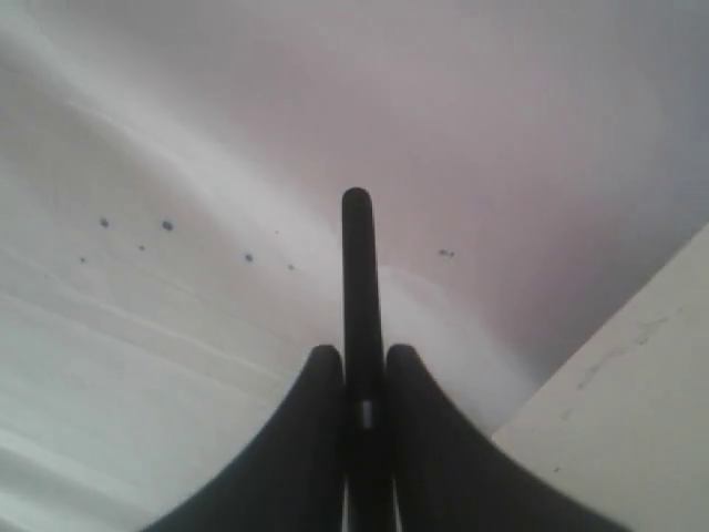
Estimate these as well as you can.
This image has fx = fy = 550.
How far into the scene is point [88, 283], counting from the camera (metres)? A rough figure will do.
Approximately 0.57 meters.

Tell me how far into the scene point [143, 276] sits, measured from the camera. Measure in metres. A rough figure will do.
0.55 meters.

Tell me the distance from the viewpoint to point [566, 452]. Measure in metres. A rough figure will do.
It's roughly 0.33 meters from the lens.

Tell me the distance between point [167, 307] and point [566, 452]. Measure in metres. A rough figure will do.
Just about 0.40 meters.

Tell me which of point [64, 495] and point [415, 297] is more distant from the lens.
I think point [64, 495].

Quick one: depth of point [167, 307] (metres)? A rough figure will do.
Around 0.57 meters.

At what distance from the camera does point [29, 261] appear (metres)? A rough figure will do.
0.57 meters from the camera.

